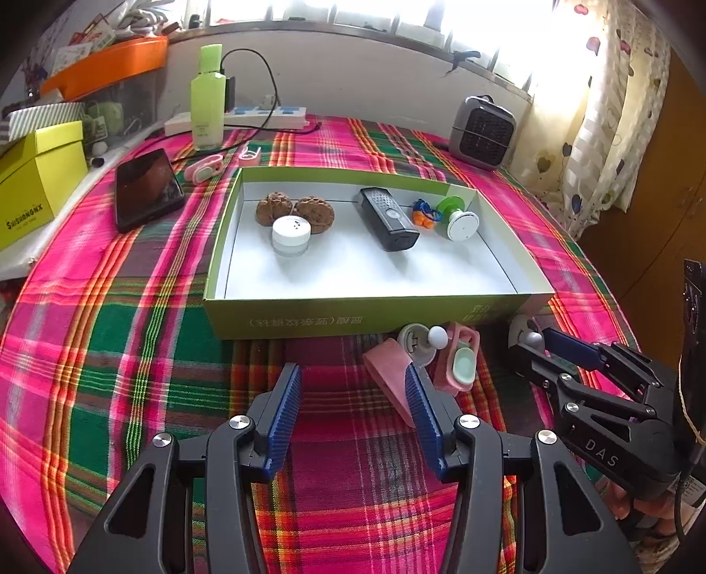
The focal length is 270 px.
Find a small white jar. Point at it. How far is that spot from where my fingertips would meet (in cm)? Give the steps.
Where the fingertips would meet: pixel (352, 370), depth ≈ 13.1 cm
Small white jar: pixel (291, 235), depth ≈ 17.4 cm
Ahead = object depth - fingertip depth = 17.4 - 13.1 = 4.3 cm
Right of the fingertips ≈ -4.1 cm
Down from the fingertips ≈ -7.8 cm
Straight-line distance = √(ahead² + right² + down²) = √(4.3² + (-4.1)² + (-7.8)²) = 9.8 cm
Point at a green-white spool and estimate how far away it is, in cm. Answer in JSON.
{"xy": [459, 220], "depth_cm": 21.8}
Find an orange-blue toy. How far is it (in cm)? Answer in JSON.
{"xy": [424, 213], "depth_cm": 23.1}
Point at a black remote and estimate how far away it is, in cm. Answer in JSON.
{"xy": [388, 218], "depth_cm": 20.1}
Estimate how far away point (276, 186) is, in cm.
21.7
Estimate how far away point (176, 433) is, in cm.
10.4
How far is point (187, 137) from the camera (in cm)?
32.4
